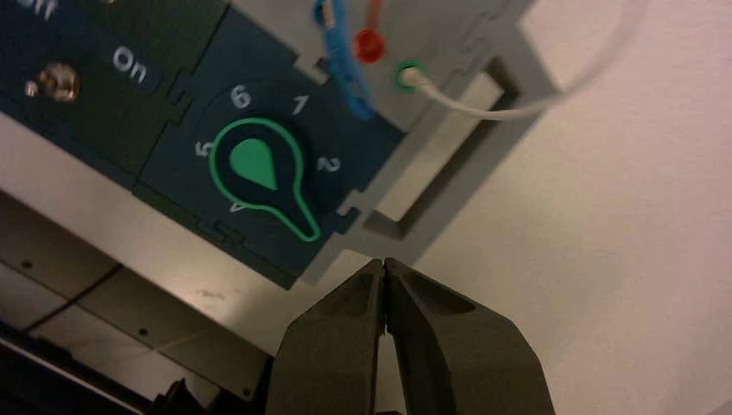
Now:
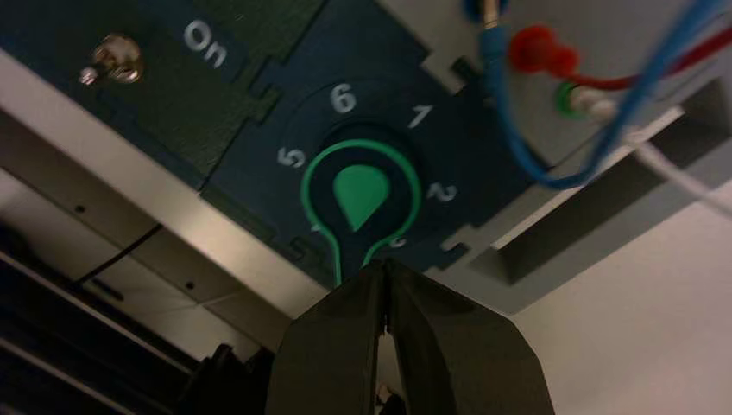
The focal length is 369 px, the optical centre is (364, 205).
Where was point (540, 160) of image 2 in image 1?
[394, 128]
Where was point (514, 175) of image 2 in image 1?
[380, 145]
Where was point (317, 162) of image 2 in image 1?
[217, 142]
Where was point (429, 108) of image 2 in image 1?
[306, 97]
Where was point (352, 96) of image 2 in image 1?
[247, 94]
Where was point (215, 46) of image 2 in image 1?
[137, 65]
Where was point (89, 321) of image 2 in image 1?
[30, 367]
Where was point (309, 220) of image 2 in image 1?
[227, 203]
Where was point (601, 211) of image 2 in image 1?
[455, 168]
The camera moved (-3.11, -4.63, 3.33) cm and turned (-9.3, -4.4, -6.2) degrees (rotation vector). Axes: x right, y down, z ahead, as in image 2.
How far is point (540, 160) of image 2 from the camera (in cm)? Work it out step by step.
Match in image 1: (394, 128)
Lens distortion: small
Corrected for the turn = (394, 128) rotated by (9.3, 4.4, 6.2) degrees = (437, 67)
Disparity in x = 437 - 540 = -103 px
Pixels from centre = 437 - 364 = 73 px
Depth = (focal length × move right - pixels from centre × move ahead) / disparity = (369 × (-3.11) - 73 × 3.33) / (-103) = (-1147.59 - 243.09) / (-103) = -1390.68 / (-103) = 13.5 cm
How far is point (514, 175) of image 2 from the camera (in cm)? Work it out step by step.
Match in image 1: (380, 145)
Lens distortion: small
Corrected for the turn = (380, 145) rotated by (9.3, 4.4, 6.2) degrees = (420, 85)
Disparity in x = 420 - 514 = -94 px
Pixels from centre = 420 - 364 = 56 px
Depth = (focal length × move right - pixels from centre × move ahead) / disparity = (369 × (-3.11) - 56 × 3.33) / (-94) = (-1147.59 - 186.48) / (-94) = -1334.07 / (-94) = 14.2 cm
